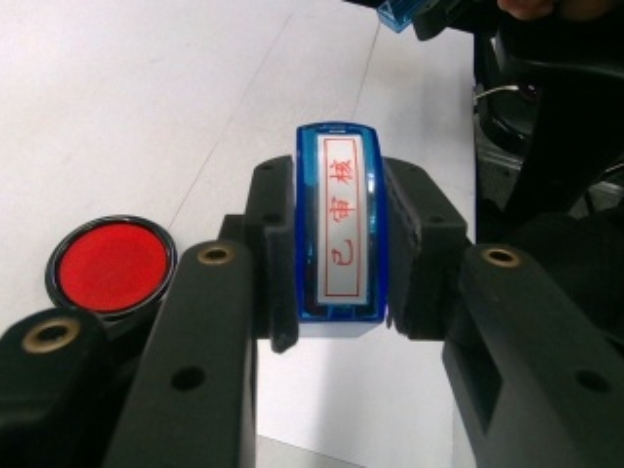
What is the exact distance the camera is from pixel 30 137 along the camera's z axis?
0.288m

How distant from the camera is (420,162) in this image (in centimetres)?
33.9

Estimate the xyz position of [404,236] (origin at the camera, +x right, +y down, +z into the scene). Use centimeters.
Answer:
(2.0, 0.1, 9.1)

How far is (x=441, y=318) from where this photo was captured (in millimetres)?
90

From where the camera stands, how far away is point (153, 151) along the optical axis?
299 mm

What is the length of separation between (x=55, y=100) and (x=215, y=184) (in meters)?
0.143

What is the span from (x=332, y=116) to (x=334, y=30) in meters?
0.139

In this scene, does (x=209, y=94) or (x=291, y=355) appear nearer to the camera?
(x=291, y=355)

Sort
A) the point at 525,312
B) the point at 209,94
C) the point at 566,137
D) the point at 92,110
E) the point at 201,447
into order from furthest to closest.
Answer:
the point at 566,137 → the point at 209,94 → the point at 92,110 → the point at 525,312 → the point at 201,447

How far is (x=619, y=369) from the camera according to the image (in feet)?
0.182

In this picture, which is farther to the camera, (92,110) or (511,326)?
(92,110)

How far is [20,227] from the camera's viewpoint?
24.7 cm

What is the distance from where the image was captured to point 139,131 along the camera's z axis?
1.011ft

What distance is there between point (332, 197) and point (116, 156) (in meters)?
0.251

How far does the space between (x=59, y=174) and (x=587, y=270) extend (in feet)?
1.197

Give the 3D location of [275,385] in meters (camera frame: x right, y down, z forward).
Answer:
(-0.019, 0.078, 0.219)

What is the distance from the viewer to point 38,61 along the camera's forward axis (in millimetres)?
334
